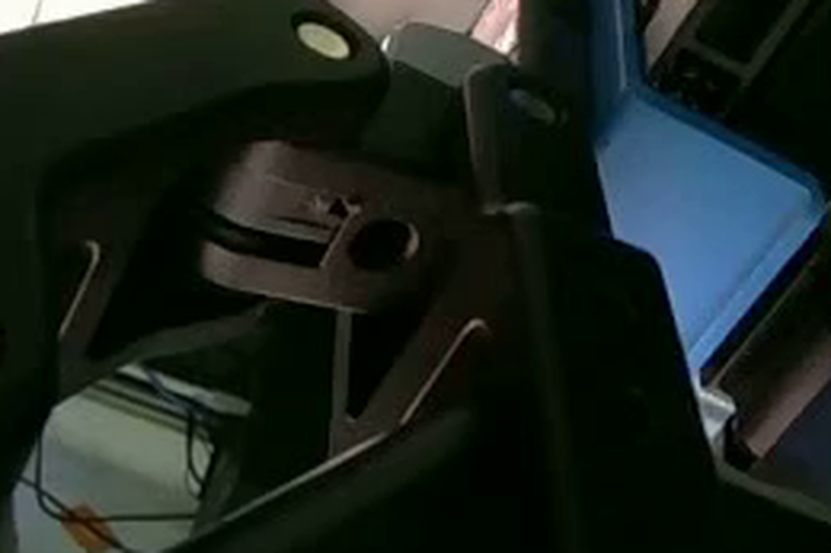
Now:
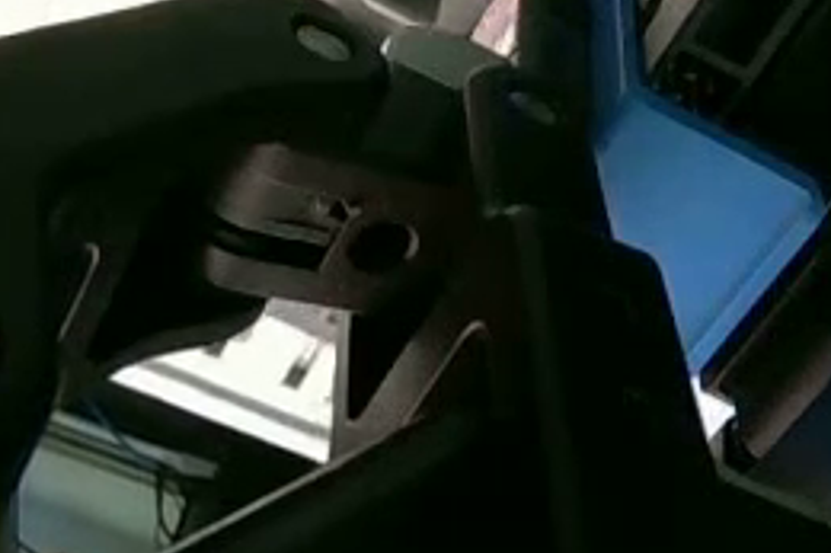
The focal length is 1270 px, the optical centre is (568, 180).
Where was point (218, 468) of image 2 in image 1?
[252, 406]
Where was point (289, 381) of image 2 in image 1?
hidden
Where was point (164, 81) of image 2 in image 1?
on the gripper
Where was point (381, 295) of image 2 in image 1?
on the gripper
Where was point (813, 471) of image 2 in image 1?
on the gripper
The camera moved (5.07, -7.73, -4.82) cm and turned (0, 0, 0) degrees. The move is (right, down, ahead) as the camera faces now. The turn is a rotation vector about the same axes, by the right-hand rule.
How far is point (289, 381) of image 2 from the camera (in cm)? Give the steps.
Match in image 1: hidden, so can't triangulate
Depth ~ 60.1 cm
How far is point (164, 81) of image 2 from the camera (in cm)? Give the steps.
Match in image 1: it moves with the camera, so can't triangulate
Depth ~ 9.5 cm
